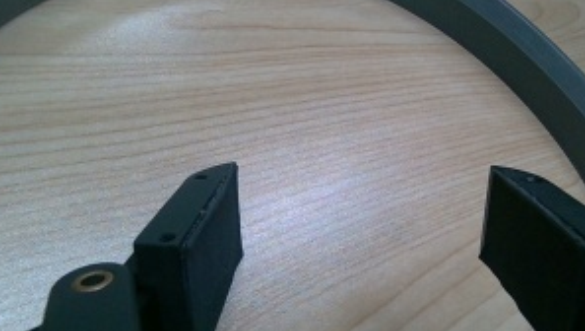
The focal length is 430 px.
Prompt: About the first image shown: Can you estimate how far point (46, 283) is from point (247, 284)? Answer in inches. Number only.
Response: 1.6

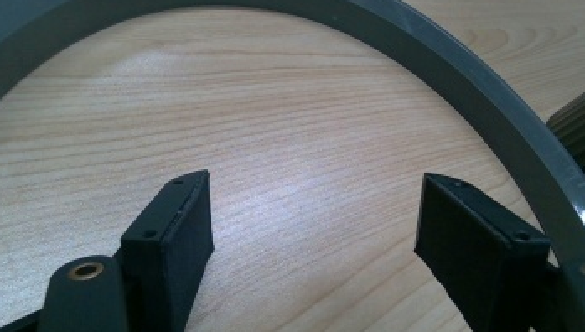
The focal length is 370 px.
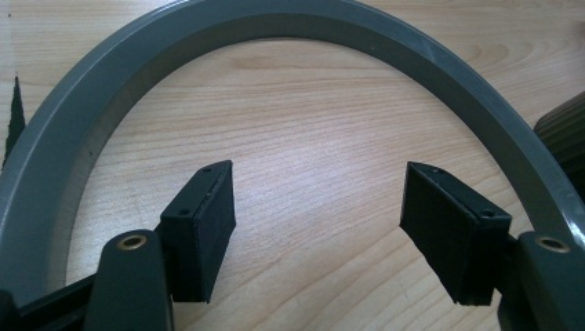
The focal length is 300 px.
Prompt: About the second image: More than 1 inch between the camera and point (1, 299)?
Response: Yes.

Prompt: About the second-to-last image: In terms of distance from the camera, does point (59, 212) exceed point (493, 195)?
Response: No.

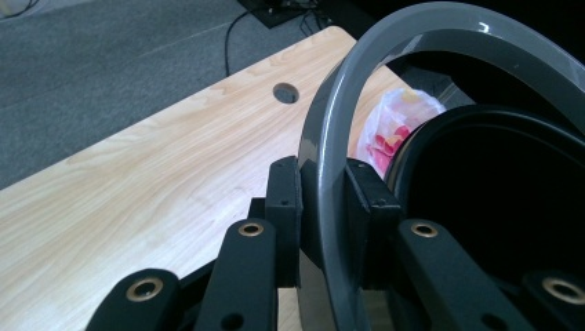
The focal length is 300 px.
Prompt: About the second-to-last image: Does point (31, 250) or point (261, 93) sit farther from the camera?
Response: point (261, 93)

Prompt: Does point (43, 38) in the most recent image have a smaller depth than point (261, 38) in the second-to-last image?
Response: No.

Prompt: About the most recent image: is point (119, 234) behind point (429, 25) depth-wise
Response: Yes.

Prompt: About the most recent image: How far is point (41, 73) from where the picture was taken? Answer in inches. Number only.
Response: 43.6

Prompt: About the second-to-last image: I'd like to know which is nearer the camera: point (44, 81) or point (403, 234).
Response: point (44, 81)

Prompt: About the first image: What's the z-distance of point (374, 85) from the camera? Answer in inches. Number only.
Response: 6.1

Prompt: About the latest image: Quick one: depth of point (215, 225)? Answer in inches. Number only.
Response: 15.8

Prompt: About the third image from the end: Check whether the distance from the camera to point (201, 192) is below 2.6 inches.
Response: No.

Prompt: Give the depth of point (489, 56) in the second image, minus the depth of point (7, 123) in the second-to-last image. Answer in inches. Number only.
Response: 5.7

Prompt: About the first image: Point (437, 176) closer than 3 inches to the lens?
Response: No.

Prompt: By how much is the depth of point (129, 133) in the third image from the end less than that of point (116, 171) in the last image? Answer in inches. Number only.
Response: 11.4

